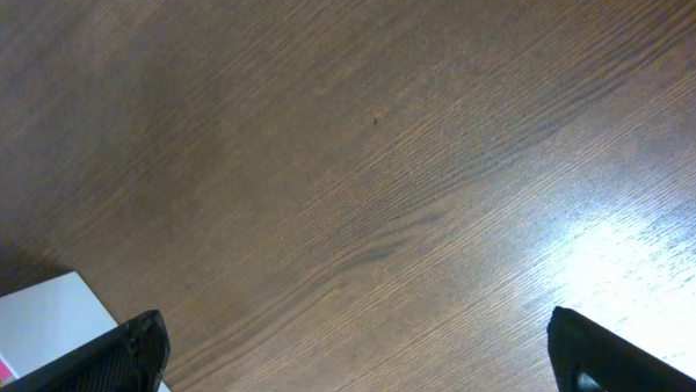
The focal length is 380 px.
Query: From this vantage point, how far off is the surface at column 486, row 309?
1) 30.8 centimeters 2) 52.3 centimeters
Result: 1) 30.8 centimeters
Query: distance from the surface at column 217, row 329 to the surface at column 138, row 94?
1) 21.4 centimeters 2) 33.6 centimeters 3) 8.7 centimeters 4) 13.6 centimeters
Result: 1) 21.4 centimeters
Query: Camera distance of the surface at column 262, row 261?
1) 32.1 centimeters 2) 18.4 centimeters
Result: 1) 32.1 centimeters
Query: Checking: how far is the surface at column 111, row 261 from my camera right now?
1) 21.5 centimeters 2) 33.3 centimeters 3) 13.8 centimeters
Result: 2) 33.3 centimeters
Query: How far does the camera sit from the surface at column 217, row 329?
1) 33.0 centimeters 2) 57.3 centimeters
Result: 1) 33.0 centimeters
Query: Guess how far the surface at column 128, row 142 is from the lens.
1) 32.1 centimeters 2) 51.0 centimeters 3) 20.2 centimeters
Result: 1) 32.1 centimeters
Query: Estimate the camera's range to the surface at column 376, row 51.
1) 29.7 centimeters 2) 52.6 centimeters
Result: 1) 29.7 centimeters
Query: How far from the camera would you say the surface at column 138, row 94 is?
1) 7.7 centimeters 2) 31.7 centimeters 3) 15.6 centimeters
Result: 2) 31.7 centimeters
